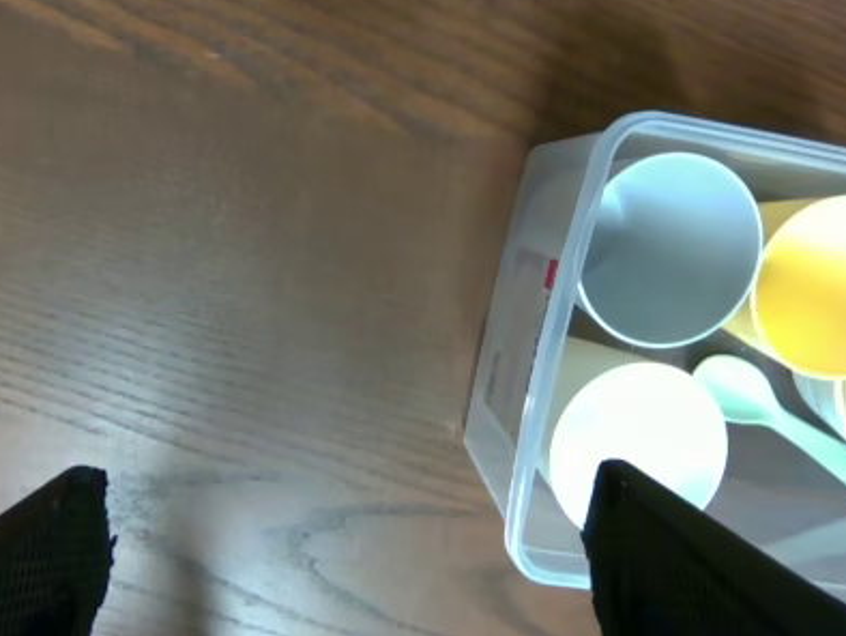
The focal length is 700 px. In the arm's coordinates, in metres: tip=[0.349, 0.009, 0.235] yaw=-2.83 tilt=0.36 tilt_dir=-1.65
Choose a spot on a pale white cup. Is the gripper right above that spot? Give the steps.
Pale white cup: pixel (636, 413)
Spot straight below the gripper: (259, 259)
Error right in the image ≈ 0.145 m
Error up in the image ≈ -0.051 m
Image right, in the arm's axes = (cos(yaw), sin(yaw)) = (cos(-2.83), sin(-2.83)) = (-0.952, -0.307)
Image up, in the arm's axes = (-sin(yaw), cos(yaw)) = (0.307, -0.952)
Move = error right × image right + error up × image up = 0.145 × (-0.952, -0.307) + (-0.051) × (0.307, -0.952) = (-0.154, 0.004) m
Target = tip + move = (0.349, 0.009) + (-0.154, 0.004) = (0.195, 0.013) m
Distance to move = √((-0.154)² + 0.004²) = 0.154 m
Lined up (within 0.02 m)? 0.154 ≥ 0.02, so no
